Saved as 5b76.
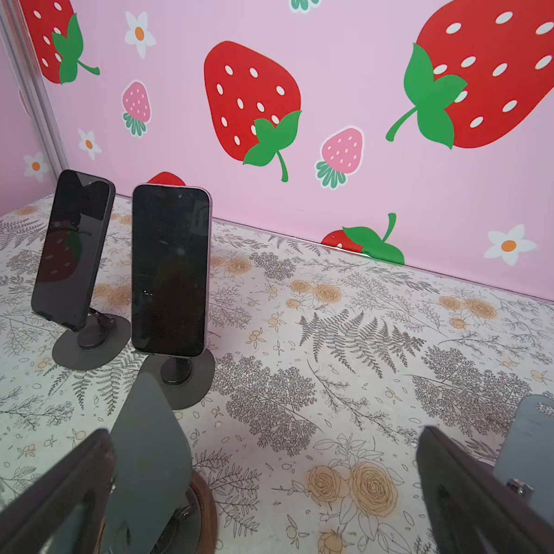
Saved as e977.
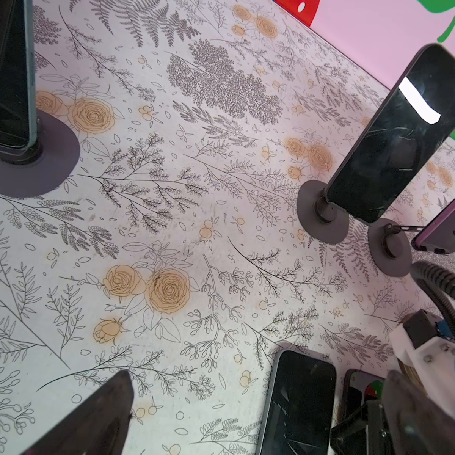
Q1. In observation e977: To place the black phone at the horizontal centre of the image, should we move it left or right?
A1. left

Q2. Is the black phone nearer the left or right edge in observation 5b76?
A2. left

